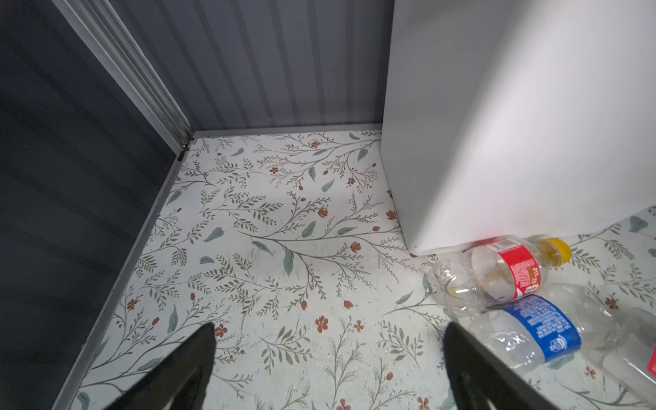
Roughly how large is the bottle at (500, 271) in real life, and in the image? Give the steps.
Physical size ~ 15.9 cm
Edges: (442, 289), (571, 250)
Apparent size = sqrt((571 - 442)**2 + (289 - 250)**2) = 135 px
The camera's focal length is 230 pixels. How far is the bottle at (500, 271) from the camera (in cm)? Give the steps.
Depth = focal length * physical size / apparent size = 230 * 15.9 / 135 = 27.1 cm
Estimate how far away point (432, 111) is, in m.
0.192
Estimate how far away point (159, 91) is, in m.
0.445
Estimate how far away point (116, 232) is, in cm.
38.8
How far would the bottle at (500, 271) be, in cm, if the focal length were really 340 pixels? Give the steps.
Depth = focal length * physical size / apparent size = 340 * 15.9 / 135 = 40.0 cm
